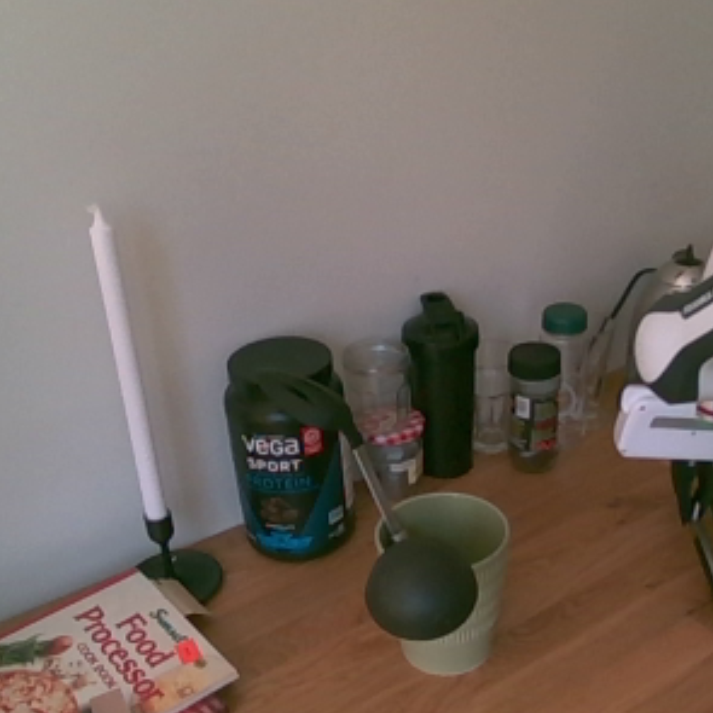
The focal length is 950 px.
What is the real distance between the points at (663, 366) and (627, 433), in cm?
19.2
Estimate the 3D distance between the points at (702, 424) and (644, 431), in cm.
6.1
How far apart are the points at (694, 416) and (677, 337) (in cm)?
21.4
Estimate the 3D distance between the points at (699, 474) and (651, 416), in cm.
10.2
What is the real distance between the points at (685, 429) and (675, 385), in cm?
19.1
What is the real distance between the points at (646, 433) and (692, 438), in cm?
5.0
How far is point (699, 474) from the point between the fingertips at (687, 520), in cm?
7.3
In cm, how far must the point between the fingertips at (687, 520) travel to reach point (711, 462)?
9.0
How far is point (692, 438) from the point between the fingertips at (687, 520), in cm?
12.7
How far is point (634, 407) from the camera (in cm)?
98.9
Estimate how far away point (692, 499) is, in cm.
106.2
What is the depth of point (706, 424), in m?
1.003
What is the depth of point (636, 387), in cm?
99.2
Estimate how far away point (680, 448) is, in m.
1.016
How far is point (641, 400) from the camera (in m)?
0.986
